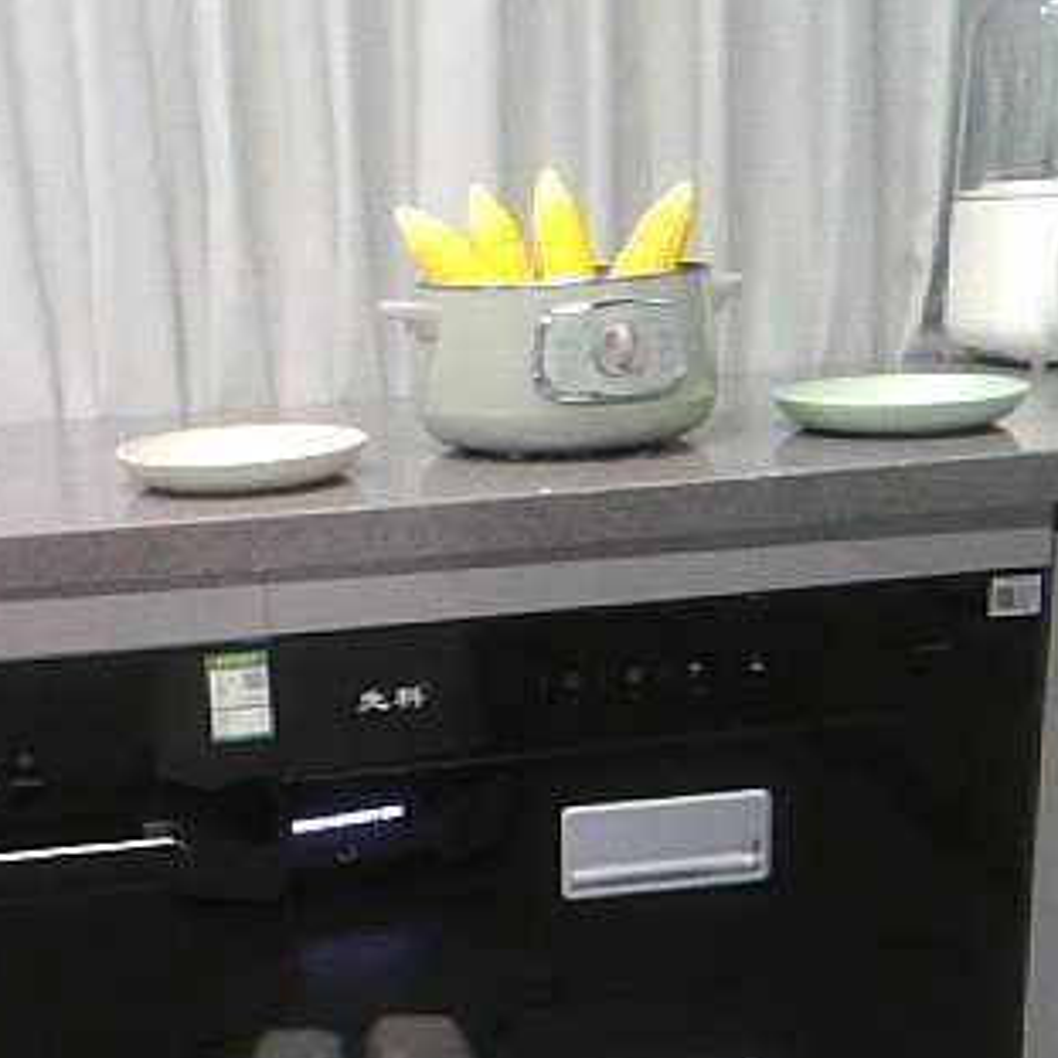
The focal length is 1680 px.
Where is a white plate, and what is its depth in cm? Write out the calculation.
Location: (226, 460)
Opposite edges: (128, 466), (362, 450)
Size in the image = √((362 − 128)² + (466 − 450)²) = 235 px
Physical size ≈ 17.5 cm
Depth = focal length × physical size ÷ size in the image = 1680 × 17.5 ÷ 235 = 125.1 cm
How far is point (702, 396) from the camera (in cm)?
131.5
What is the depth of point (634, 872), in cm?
129.2
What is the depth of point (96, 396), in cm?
175.1
